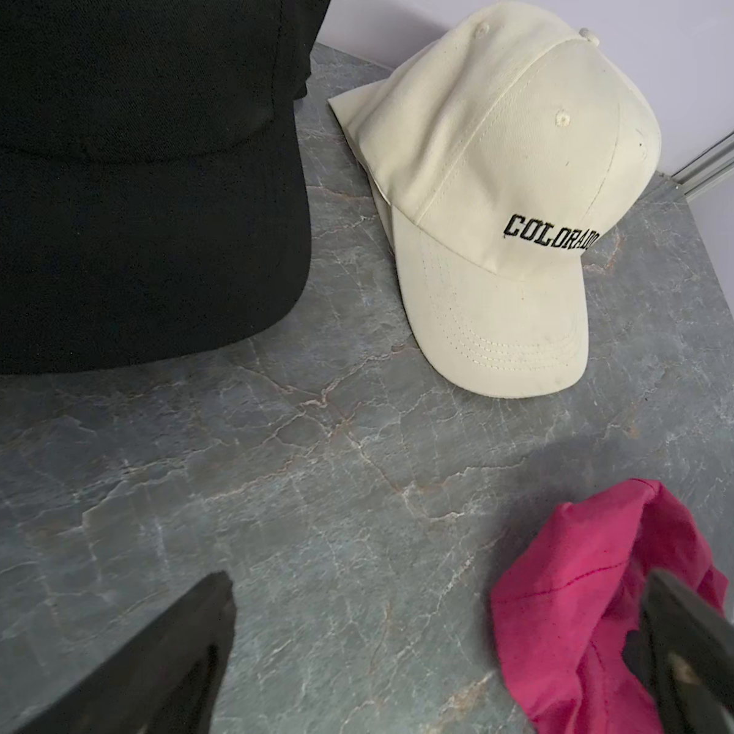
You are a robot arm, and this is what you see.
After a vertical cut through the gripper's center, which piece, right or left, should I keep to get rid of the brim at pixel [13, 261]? Right.
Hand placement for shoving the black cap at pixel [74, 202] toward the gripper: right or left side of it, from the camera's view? Left.
